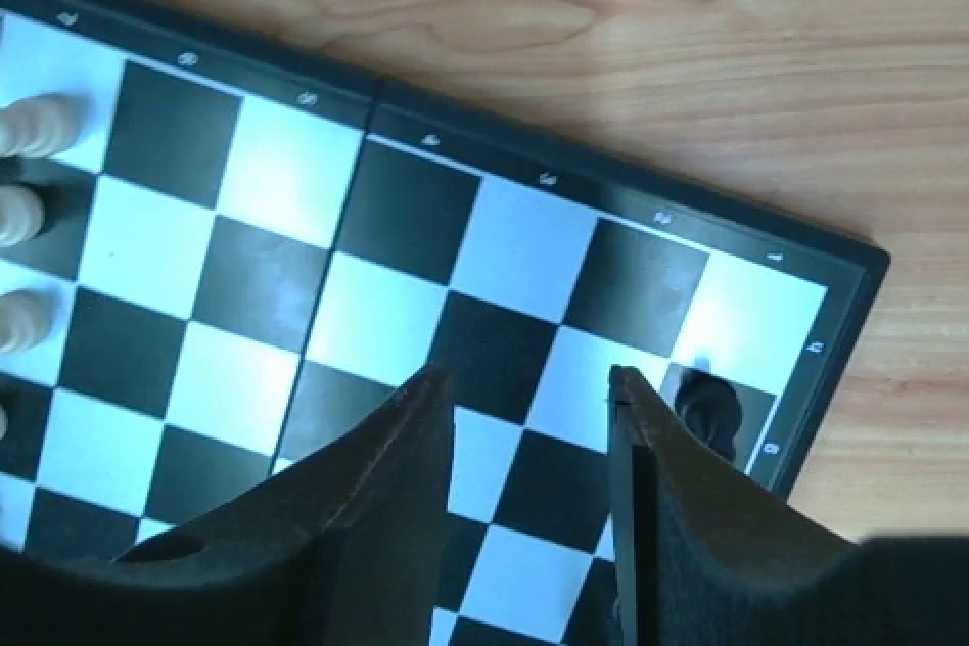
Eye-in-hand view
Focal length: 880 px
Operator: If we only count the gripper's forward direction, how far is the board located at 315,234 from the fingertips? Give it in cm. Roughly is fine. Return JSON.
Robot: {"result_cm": 8}
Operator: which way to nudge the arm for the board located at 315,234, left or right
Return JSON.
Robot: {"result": "left"}
